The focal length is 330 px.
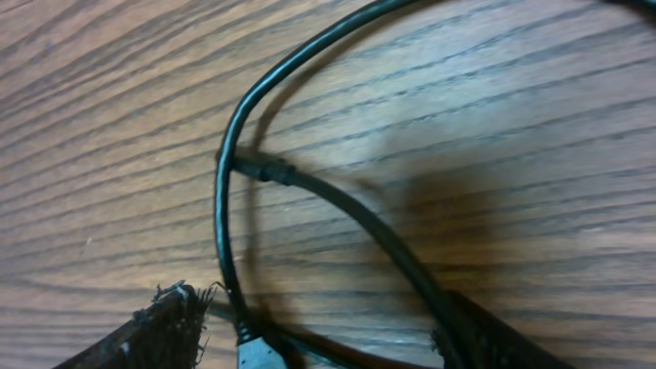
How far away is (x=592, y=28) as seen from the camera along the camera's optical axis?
8.9 cm

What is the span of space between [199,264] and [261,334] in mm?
35

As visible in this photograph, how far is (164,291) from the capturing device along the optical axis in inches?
5.19

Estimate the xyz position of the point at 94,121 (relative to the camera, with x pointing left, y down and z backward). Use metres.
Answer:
(0.097, -0.026, -0.139)

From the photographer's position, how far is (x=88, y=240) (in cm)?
14.2

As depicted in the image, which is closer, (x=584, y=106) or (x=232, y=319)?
(x=584, y=106)

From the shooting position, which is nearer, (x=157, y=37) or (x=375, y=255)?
(x=375, y=255)

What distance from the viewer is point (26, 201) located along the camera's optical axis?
0.500ft

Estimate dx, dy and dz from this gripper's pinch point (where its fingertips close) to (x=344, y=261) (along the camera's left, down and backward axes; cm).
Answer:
(-0.7, -0.9, -1.5)

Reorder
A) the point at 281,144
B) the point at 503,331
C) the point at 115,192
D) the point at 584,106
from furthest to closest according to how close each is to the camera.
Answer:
the point at 115,192, the point at 281,144, the point at 584,106, the point at 503,331

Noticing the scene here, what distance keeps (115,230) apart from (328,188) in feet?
0.312

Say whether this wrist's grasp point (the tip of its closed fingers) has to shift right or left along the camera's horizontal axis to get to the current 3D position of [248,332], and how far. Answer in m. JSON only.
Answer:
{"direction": "left", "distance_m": 0.027}

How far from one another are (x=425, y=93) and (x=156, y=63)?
0.103 metres

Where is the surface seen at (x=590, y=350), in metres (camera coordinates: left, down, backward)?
(-0.074, 0.046, -0.091)

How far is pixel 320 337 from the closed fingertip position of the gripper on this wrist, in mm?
26

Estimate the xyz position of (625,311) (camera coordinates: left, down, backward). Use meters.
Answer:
(-0.081, 0.034, -0.089)

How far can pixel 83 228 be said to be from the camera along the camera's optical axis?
143mm

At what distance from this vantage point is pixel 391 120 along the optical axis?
10.4cm

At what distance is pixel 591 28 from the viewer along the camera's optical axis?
89 mm

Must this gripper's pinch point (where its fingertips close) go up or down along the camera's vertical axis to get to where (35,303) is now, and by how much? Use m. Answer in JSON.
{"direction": "down", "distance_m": 0.021}

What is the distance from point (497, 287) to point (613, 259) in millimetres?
30

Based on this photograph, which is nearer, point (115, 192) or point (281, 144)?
point (281, 144)

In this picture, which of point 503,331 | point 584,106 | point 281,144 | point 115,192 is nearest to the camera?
point 503,331

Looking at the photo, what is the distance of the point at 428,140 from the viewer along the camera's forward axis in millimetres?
101

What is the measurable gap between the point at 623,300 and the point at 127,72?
0.183 m

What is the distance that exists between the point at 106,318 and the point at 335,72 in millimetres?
139

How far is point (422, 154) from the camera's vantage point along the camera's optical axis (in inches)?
4.02
